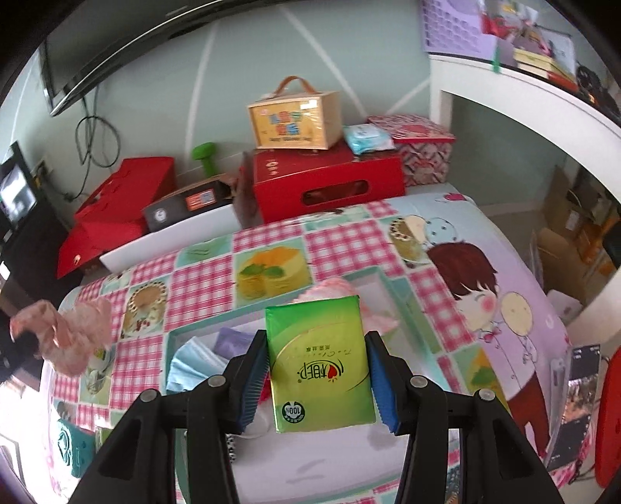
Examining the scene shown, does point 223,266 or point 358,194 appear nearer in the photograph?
point 223,266

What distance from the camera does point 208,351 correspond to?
0.244 m

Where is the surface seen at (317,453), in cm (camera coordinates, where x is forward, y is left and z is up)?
(18.9, -0.2, -17.9)

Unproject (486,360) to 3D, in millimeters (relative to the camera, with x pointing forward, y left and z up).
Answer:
(213, -202, -102)

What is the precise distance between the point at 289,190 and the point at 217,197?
14.9 centimetres

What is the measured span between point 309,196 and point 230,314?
31.0 cm

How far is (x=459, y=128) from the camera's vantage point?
24.62 inches

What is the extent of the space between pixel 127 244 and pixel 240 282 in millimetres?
345

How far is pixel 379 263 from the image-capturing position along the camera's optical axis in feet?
1.105

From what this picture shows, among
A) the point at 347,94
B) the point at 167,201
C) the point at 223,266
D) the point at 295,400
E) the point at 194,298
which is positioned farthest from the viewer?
the point at 347,94

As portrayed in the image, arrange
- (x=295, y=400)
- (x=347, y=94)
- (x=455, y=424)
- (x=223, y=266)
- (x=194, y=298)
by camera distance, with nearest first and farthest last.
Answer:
(x=455, y=424)
(x=295, y=400)
(x=194, y=298)
(x=223, y=266)
(x=347, y=94)

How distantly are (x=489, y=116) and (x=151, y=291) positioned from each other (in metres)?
1.185

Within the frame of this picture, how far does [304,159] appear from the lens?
0.505 metres

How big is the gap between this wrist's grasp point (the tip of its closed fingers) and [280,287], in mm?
210

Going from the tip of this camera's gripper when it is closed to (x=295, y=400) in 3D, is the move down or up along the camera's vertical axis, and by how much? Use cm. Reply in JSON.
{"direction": "down", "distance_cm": 2.2}

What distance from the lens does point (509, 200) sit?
901 millimetres

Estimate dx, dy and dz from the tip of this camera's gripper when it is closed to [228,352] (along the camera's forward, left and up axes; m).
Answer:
(0.118, 0.098, -0.052)

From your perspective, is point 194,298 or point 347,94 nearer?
point 194,298

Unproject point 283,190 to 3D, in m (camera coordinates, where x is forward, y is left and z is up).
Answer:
(0.471, 0.065, 0.171)

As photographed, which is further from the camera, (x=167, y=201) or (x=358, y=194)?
(x=358, y=194)

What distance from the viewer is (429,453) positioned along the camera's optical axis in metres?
0.043

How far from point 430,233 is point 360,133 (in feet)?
1.001

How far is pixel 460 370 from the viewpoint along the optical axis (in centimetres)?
21.7

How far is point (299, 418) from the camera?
0.314 ft

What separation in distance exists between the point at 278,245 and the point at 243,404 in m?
0.328

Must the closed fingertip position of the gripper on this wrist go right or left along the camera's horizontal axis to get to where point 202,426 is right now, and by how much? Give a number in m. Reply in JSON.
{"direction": "left", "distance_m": 0.034}

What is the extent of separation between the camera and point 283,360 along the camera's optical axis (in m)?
0.104
